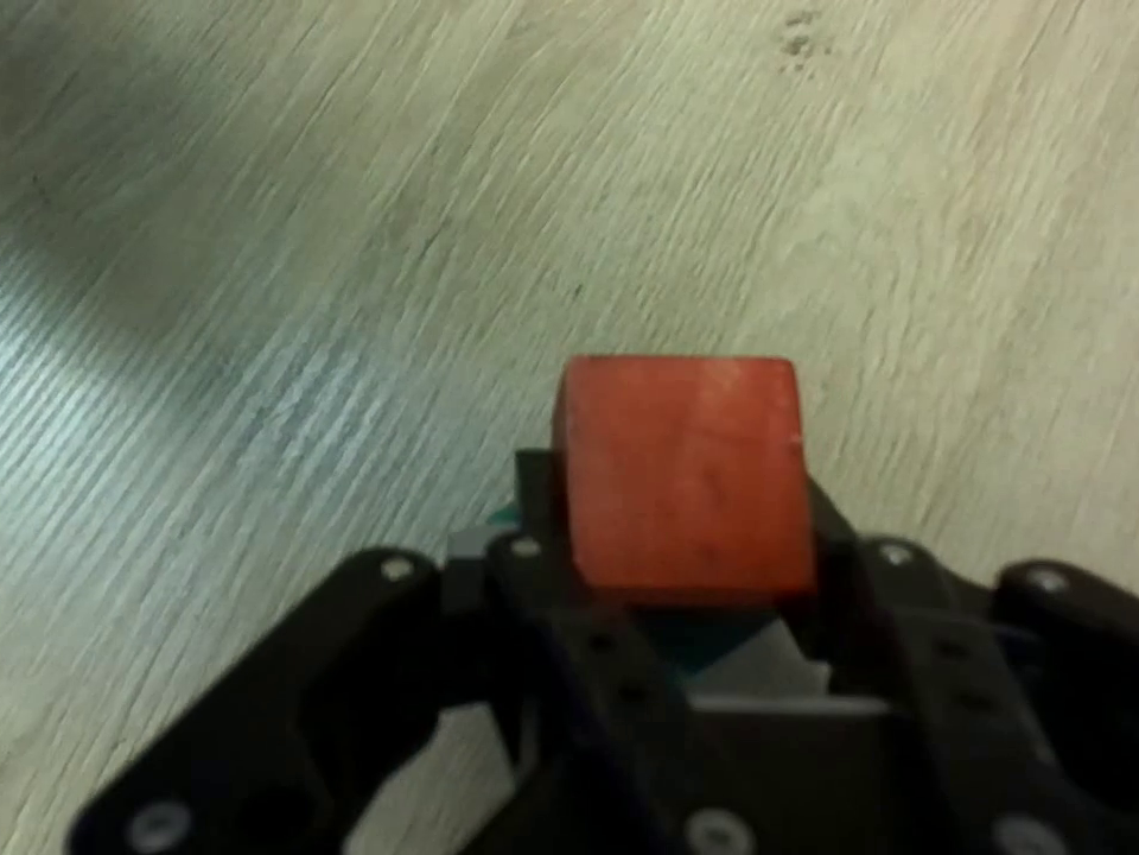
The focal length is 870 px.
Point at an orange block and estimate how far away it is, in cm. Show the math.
Position in the image: (679, 425)
Edge pixels: (684, 358), (684, 606)
Span in pixels = 606 - 358 = 248 px
True span ≈ 4.3 cm
Depth = focal length × true span / span in pixels = 870 × 4.3 / 248 = 15.1 cm
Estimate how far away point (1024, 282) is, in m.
0.27
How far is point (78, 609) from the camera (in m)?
0.24
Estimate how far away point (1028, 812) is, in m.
0.07
